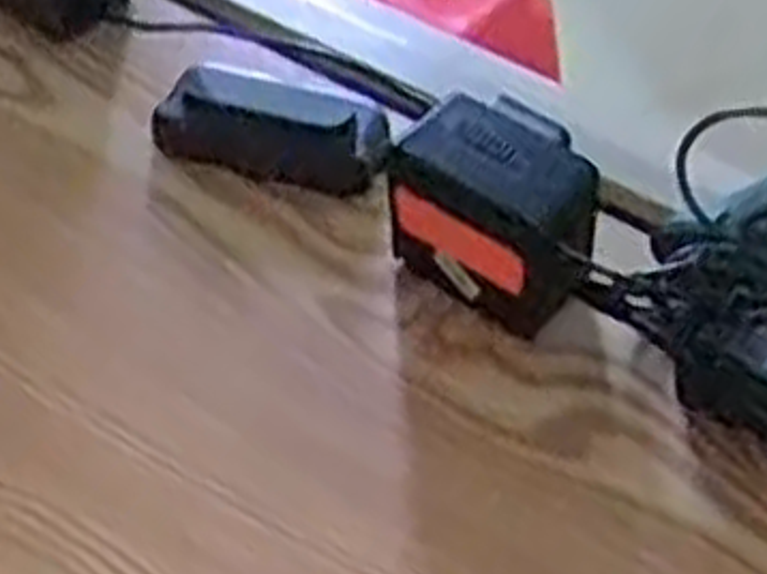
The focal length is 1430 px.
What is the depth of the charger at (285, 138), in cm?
66.3
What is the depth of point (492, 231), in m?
0.57
